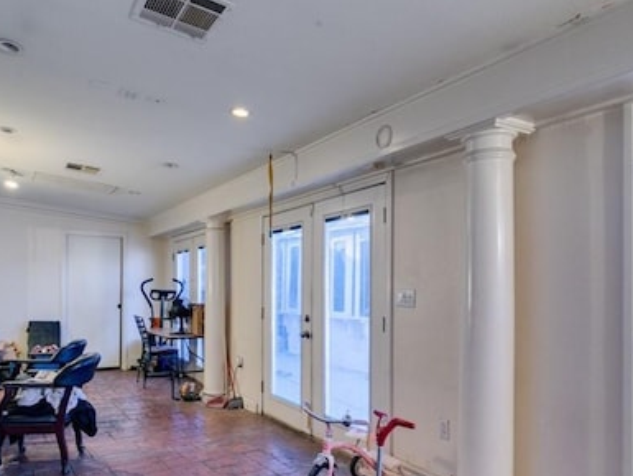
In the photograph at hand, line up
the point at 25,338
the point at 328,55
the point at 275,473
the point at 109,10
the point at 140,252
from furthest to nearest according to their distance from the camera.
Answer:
1. the point at 140,252
2. the point at 25,338
3. the point at 275,473
4. the point at 328,55
5. the point at 109,10

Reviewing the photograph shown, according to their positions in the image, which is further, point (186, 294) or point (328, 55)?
point (186, 294)

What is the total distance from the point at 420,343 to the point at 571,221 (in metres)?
1.18

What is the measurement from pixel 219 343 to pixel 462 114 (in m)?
3.96

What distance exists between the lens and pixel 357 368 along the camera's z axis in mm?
3772

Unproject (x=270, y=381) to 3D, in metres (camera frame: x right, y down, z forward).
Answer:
(-0.48, 1.49, 4.87)

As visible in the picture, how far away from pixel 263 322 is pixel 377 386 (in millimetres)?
1780

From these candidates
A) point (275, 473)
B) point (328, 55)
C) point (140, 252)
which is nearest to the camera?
point (328, 55)

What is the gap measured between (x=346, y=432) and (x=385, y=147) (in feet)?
6.89

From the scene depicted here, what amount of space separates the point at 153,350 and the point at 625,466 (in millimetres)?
5672

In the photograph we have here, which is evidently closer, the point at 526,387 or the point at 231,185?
the point at 526,387

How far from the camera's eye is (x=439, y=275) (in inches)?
123

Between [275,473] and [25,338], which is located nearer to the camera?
[275,473]

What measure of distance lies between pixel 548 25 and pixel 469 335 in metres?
1.45

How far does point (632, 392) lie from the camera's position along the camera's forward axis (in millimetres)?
2194

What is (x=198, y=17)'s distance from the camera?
6.94 feet

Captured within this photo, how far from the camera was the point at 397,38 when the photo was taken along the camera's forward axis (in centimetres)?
233

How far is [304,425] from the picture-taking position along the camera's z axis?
4289mm

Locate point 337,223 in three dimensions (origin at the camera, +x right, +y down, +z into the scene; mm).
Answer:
(165, -110, 4074)

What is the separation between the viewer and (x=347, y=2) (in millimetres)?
2037

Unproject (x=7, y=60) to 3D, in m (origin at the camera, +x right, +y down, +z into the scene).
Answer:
(-1.62, -0.92, 2.48)

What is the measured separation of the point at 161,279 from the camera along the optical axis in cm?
792

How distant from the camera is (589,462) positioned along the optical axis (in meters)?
2.32
